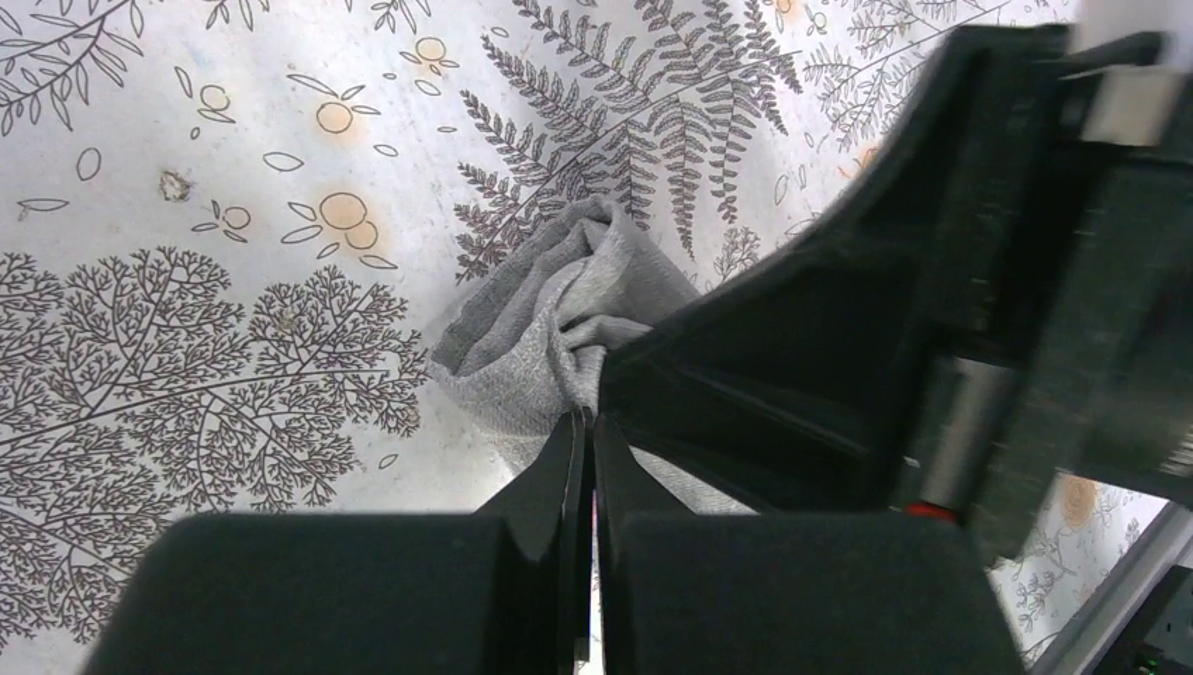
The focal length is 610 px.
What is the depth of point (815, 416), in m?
0.130
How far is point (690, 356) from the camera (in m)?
0.142
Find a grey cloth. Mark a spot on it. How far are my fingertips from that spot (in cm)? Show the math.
Where the fingertips would meet: pixel (590, 420), depth ~ 14.9 cm
Grey cloth: pixel (585, 287), depth ~ 16.3 cm
Ahead = object depth - fingertip depth = 16.3 - 14.9 = 1.4 cm
Right of the fingertips ~ -0.1 cm
Down from the fingertips ~ -3.4 cm
Total distance = sqrt(ahead**2 + right**2 + down**2) = sqrt(1.4**2 + (-0.1)**2 + (-3.4)**2) = 3.7 cm
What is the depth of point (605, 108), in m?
0.194
